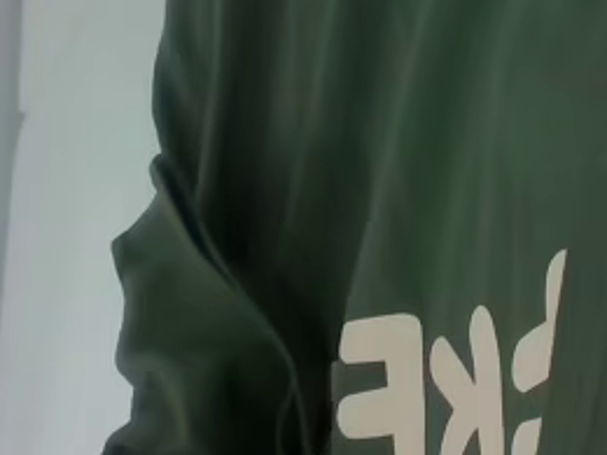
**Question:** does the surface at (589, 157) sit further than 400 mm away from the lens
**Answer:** no

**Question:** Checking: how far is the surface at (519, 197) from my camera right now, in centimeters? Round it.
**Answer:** Depth: 33 cm.

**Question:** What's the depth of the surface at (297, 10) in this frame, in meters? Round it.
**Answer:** Roughly 0.49 m from the viewpoint.

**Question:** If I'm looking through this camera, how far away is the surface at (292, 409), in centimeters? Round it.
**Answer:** Around 42 cm.

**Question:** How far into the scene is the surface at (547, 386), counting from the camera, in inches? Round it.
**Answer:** I'd say 12 in.

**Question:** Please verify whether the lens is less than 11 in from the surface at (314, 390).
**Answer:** no

